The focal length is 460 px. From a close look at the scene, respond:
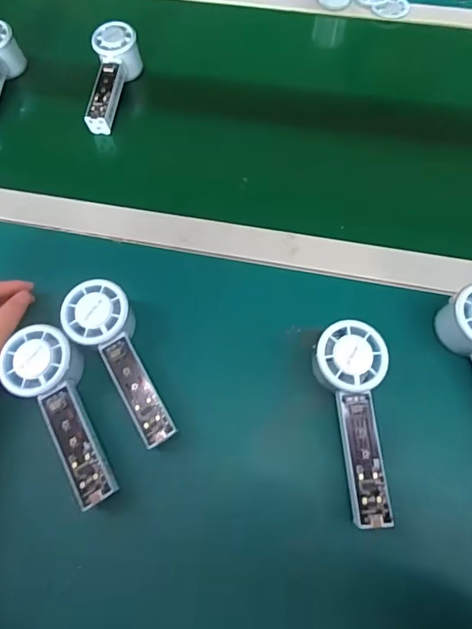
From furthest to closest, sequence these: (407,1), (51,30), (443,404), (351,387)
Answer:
(51,30) > (407,1) > (443,404) > (351,387)

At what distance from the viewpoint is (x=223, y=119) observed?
810 mm

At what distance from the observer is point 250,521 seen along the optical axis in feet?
1.469

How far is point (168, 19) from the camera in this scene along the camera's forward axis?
65.9 cm

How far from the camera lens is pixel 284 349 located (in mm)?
470

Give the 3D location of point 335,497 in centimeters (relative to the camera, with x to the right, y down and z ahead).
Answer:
(8.9, 15.6, 45.3)

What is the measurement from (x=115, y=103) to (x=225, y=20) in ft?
0.928

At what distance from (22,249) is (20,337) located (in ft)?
0.411

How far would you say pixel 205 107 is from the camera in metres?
0.780

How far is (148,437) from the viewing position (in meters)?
0.409

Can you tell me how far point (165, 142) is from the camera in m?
0.787

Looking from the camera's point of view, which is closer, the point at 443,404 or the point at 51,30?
the point at 443,404

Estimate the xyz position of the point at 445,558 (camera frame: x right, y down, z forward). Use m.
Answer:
(0.170, 0.190, 0.420)

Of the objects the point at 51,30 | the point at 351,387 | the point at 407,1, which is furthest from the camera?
the point at 51,30

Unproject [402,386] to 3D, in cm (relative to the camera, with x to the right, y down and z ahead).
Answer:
(15.8, 6.2, 45.7)

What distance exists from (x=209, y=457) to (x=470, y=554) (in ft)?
0.742

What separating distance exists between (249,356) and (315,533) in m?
0.158

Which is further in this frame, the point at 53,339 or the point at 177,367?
the point at 177,367

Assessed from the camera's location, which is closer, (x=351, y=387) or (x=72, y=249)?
(x=351, y=387)

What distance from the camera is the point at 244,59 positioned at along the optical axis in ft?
2.405

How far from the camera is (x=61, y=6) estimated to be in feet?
2.538

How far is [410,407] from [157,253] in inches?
11.38

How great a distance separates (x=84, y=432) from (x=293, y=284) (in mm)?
232
